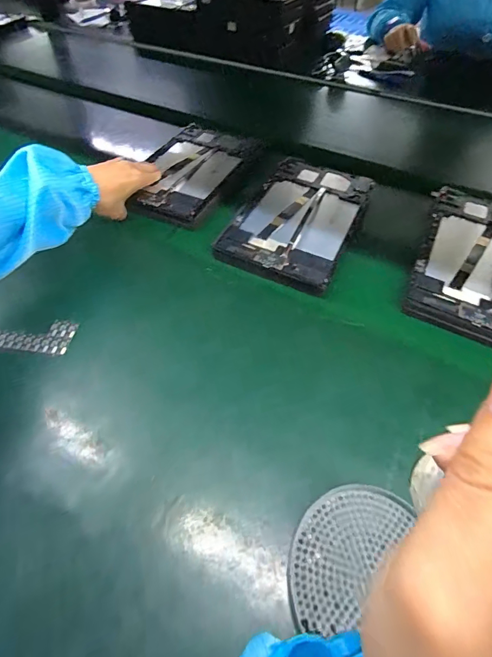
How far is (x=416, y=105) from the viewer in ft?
2.524

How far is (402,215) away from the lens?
568 mm

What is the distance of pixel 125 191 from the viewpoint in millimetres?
502

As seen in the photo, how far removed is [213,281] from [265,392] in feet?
0.474

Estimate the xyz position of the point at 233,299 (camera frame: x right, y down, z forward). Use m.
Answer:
(-0.015, -0.044, 0.491)

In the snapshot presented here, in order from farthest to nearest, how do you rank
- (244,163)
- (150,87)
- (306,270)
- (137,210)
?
(150,87)
(244,163)
(137,210)
(306,270)

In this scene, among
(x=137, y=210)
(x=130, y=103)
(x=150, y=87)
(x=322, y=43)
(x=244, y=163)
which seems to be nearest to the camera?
(x=137, y=210)

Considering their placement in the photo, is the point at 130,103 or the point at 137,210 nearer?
the point at 137,210

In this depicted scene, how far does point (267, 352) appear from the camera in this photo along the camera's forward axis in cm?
46.7

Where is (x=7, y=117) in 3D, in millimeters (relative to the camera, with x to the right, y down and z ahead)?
(-518, -460, 786)

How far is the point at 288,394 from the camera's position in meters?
0.447

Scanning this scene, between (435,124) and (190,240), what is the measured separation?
0.634m

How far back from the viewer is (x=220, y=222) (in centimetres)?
52.8

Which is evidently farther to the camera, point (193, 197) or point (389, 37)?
point (389, 37)

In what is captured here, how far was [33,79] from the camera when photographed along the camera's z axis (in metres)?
0.813

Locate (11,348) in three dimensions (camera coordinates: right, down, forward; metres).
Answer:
(-0.246, 0.012, 0.440)

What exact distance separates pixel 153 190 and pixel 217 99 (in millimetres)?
465

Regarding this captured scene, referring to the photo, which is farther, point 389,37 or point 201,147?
point 389,37

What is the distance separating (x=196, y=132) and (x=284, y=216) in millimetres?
264

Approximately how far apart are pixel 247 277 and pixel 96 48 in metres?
0.939

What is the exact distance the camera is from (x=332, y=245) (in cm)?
49.3

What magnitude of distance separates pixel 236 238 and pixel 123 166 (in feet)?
0.594

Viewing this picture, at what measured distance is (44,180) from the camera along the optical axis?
0.407 m
